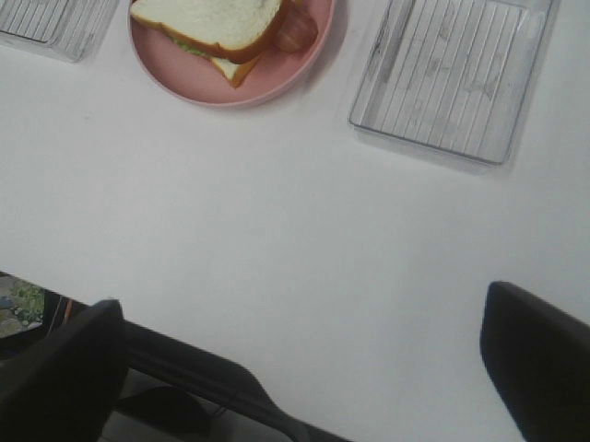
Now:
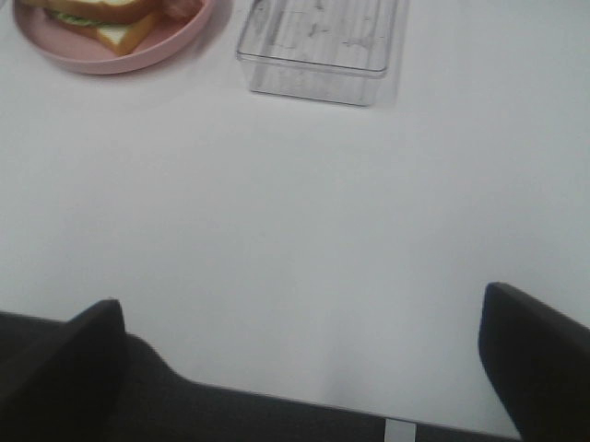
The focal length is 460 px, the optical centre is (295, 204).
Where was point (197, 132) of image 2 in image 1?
[301, 183]
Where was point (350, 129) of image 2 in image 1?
[455, 200]
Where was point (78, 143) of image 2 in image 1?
[193, 182]
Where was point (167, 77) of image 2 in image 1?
[275, 114]
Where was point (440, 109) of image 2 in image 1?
[558, 187]
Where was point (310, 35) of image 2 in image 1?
[429, 72]
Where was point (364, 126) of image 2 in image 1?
[470, 199]
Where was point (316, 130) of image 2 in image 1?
[419, 196]
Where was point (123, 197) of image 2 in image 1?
[232, 246]
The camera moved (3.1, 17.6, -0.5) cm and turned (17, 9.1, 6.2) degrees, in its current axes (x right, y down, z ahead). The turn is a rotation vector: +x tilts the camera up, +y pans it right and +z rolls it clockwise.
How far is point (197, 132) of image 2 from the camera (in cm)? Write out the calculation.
Same point in image 1: (301, 183)
Lens distortion: small
With the camera's turn undone = (301, 183) rotated by (-17, -9.1, -6.2) degrees = (231, 326)
Disparity in y = 326 - 132 = 194 px
Pixels from centre = 326 - 204 = 122 px
Depth = (focal length × move down - pixels from centre × move ahead) / disparity = (460 × 17.6 - 122 × (-0.5)) / 194 = (8096 - (-61)) / 194 = 8157 / 194 = 42.0 cm
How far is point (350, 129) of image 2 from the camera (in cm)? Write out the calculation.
Same point in image 1: (455, 200)
Lens distortion: small
With the camera's turn undone = (455, 200) rotated by (-17, -9.1, -6.2) degrees = (387, 324)
Disparity in y = 324 - 129 = 195 px
Pixels from centre = 324 - 204 = 120 px
Depth = (focal length × move down - pixels from centre × move ahead) / disparity = (460 × 17.6 - 120 × (-0.5)) / 195 = (8096 - (-60)) / 195 = 8156 / 195 = 41.8 cm
